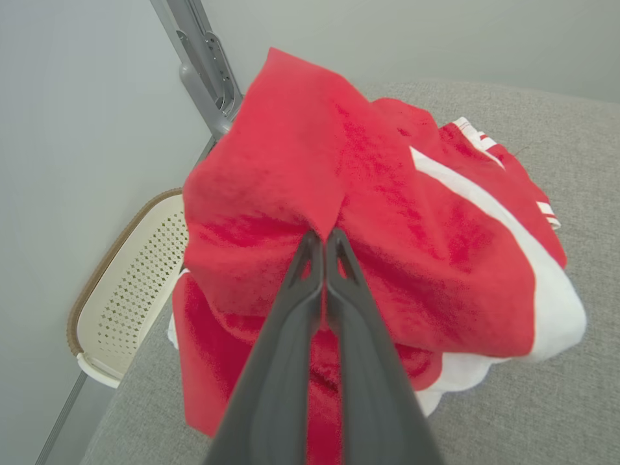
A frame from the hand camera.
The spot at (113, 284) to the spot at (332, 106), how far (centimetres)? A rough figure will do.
roughly 53 cm
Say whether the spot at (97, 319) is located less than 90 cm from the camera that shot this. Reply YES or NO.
YES
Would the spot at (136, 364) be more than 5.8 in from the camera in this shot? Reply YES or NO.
YES
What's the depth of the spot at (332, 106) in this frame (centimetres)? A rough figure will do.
roughly 14 cm
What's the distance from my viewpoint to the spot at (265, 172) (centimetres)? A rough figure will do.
roughly 12 cm
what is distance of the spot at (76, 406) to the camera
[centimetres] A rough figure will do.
roughly 51 cm
